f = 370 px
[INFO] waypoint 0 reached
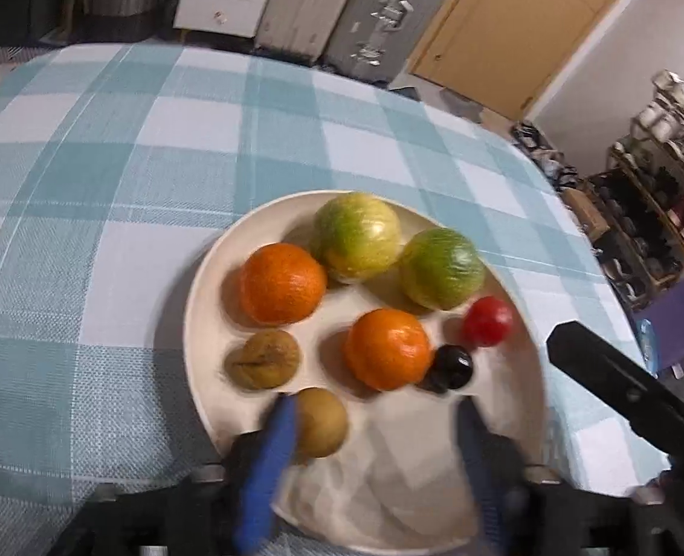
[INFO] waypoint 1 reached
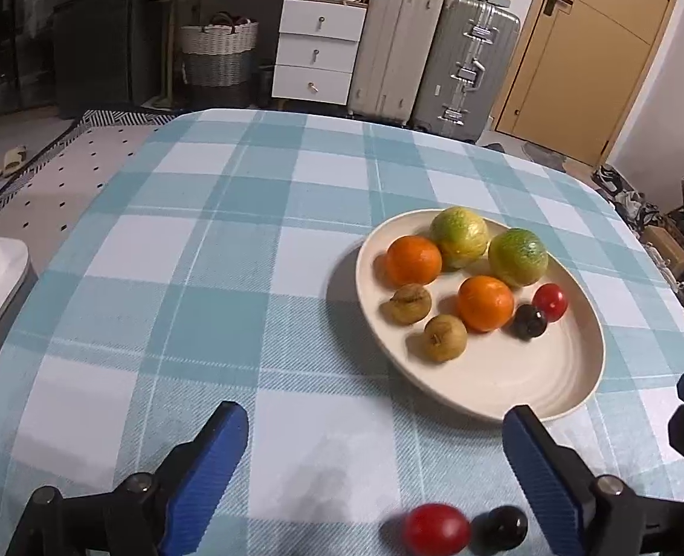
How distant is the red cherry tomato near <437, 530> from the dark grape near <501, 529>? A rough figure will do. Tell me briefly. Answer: Approximately 43 mm.
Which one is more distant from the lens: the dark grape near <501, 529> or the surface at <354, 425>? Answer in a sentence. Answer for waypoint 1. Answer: I'd go with the surface at <354, 425>.
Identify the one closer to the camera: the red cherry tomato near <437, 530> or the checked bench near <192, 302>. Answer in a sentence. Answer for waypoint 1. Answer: The red cherry tomato is closer.
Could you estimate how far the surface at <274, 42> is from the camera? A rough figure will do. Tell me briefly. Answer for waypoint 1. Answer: Looks like 1612 mm.
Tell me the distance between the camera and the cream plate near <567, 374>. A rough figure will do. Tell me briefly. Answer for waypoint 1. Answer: Approximately 259 mm.
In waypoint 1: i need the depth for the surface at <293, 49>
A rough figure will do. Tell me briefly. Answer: 1549 mm from the camera.
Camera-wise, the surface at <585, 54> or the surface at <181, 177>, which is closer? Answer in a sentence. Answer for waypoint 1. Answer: It looks like the surface at <181, 177> is nearer.
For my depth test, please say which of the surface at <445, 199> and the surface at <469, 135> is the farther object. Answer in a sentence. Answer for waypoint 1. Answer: The surface at <469, 135> lies farther out.
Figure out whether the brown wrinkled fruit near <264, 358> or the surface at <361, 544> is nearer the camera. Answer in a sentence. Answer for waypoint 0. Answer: It's the surface at <361, 544>.
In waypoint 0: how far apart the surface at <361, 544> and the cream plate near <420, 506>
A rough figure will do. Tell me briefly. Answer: Just about 50 mm.
